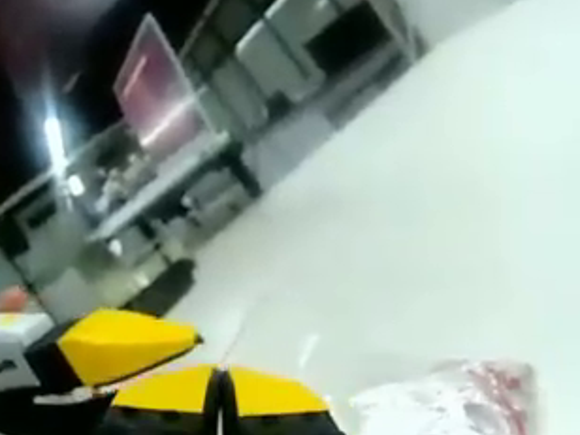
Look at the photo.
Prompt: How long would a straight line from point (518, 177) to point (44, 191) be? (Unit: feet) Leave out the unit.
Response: 16.5

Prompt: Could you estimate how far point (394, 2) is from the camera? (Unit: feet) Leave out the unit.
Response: 8.3

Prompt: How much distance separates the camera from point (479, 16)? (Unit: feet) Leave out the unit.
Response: 7.3

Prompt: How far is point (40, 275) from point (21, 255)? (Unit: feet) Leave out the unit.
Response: 1.1

